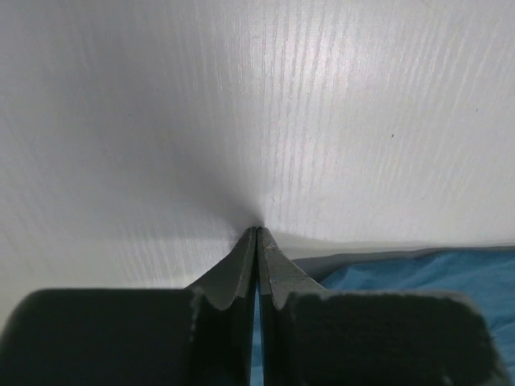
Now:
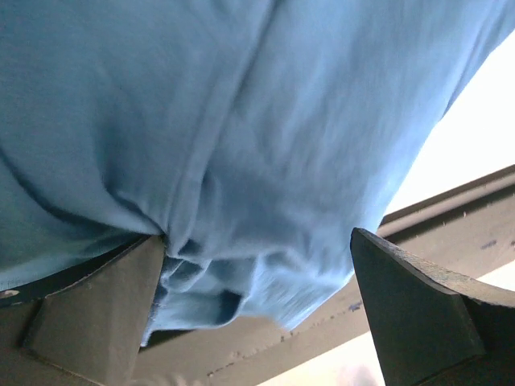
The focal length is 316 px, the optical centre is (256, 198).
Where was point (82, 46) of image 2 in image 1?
out of view
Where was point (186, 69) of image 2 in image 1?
out of view
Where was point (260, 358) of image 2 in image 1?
out of view
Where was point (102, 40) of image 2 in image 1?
out of view
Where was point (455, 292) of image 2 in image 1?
on the gripper
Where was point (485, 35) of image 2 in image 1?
out of view
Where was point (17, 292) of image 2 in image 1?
on the gripper
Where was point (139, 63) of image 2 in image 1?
out of view
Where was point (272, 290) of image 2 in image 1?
out of view
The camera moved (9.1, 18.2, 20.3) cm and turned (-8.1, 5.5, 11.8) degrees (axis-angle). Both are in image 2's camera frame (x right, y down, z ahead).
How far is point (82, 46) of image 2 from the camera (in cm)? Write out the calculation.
In image 1: out of view, so can't triangulate
Depth ≈ 8.8 cm
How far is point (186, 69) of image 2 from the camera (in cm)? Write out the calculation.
In image 1: out of view, so can't triangulate
Depth ≈ 10.1 cm
